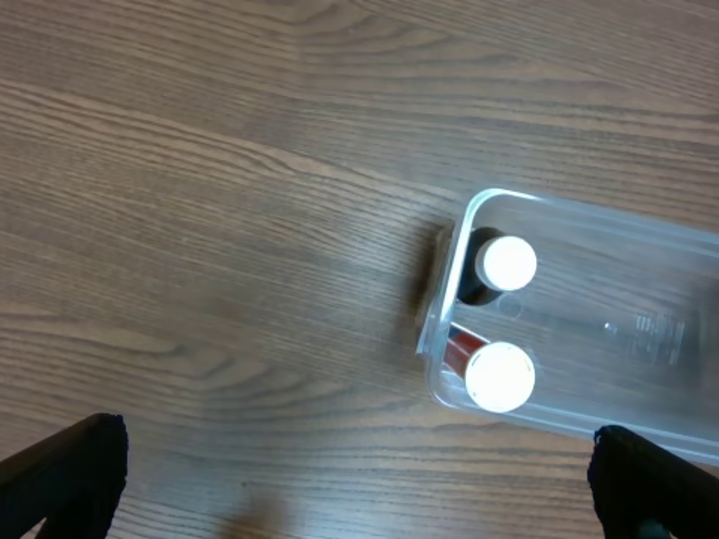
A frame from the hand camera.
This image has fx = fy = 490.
Query: Is the white cap located at (499, 372) within a radius of 220 mm around the gripper fingertips? Return a boolean.
Result: True
Query: Figure out whether the container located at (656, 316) lies left or right of the hand. Answer in a sentence.
Result: In the photo, the container is found to the right of the gripper.
Query: How far ahead of the fingertips, along the approach axis, is the container, in millimeters? Answer in a sentence.
Result: The approach depth from the fingertips to the container is about 261 mm.
